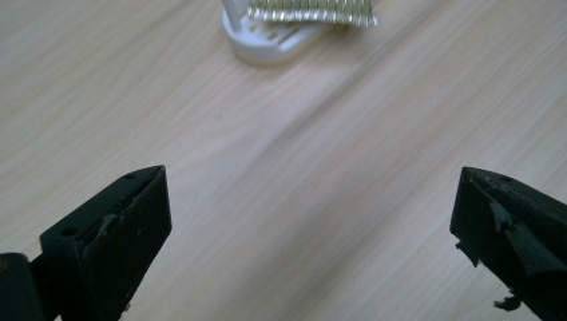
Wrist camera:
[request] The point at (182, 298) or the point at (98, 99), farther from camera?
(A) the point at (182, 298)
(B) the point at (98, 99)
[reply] (B) the point at (98, 99)
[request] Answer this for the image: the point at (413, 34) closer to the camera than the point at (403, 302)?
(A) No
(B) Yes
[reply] (A) No
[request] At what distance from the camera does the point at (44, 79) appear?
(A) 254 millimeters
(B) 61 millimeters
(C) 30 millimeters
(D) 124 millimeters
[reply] (A) 254 millimeters
